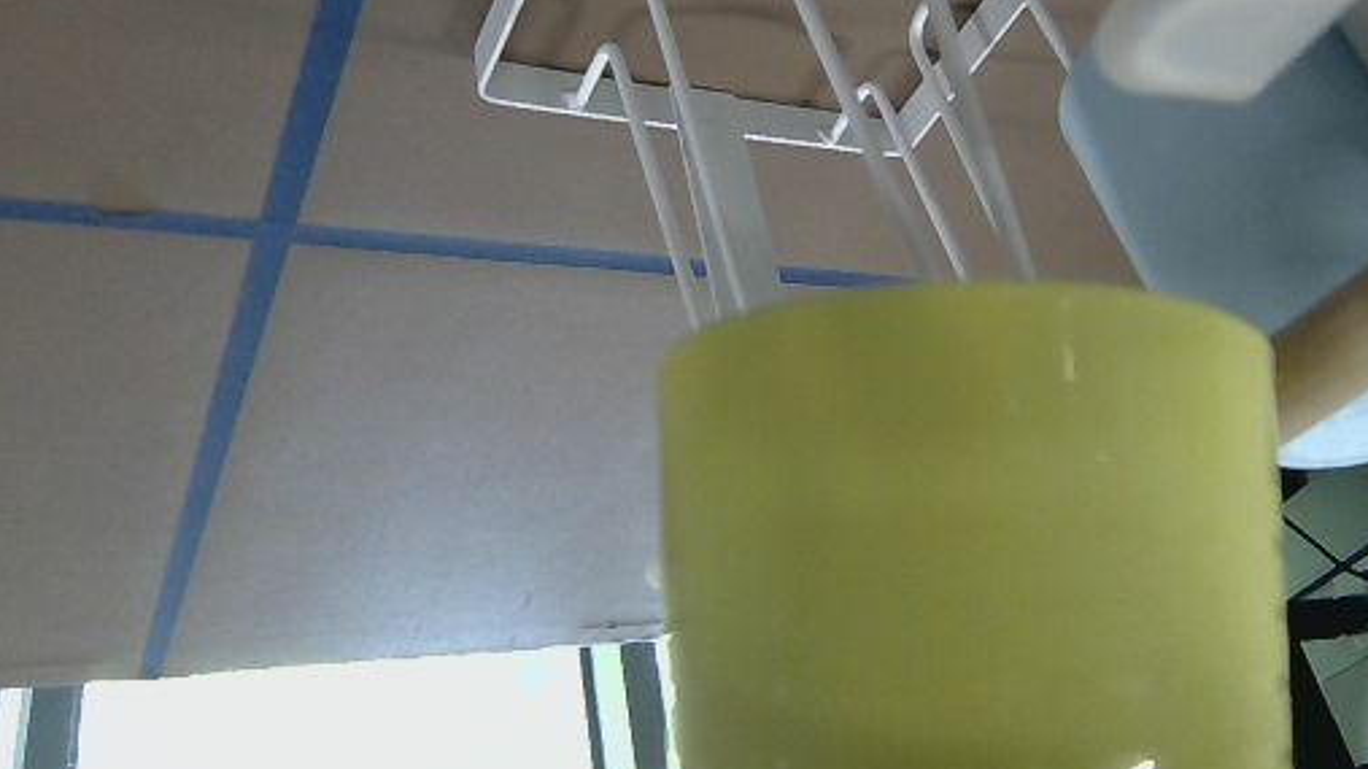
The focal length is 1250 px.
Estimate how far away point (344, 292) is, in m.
0.40
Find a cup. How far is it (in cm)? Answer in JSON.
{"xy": [975, 576], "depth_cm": 10.6}
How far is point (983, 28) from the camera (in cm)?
35.0
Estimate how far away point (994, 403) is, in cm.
10.8
